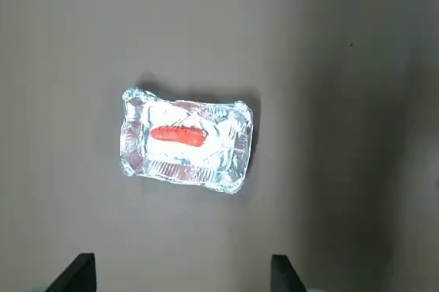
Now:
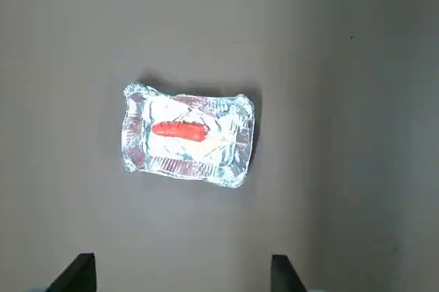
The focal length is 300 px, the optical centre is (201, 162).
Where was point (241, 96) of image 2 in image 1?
[239, 103]
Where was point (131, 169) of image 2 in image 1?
[129, 173]
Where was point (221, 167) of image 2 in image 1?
[218, 172]
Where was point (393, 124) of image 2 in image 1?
[391, 132]
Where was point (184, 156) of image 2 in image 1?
[182, 160]
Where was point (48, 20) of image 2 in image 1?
[47, 22]
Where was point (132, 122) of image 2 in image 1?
[131, 126]
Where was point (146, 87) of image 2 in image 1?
[145, 92]
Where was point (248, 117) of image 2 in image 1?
[247, 124]
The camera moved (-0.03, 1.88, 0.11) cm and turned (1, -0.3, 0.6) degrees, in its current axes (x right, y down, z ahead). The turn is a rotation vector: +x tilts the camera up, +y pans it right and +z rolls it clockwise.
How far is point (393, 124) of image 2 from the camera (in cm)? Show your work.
Match in image 1: (391, 132)
Lens distortion: small
Corrected for the turn = (391, 132) rotated by (-1, 0.3, -0.6) degrees = (393, 135)
Parallax in y = 135 − 124 = 11 px
Pixels from centre = 135 − 162 = -27 px
Depth = (focal length × move down − pixels from centre × move ahead) ÷ parallax = (300 × 1.88 − (-27) × 0.11) ÷ 11 = (564 − (-2.97)) ÷ 11 = 566.97 ÷ 11 = 51.5 cm
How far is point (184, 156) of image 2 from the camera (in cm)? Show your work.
Match in image 1: (182, 160)
Lens distortion: small
Corrected for the turn = (182, 160) rotated by (-1, 0.3, -0.6) degrees = (184, 165)
Parallax in y = 165 − 156 = 9 px, too small to triangulate
Depth by eye ≈ 55.1 cm
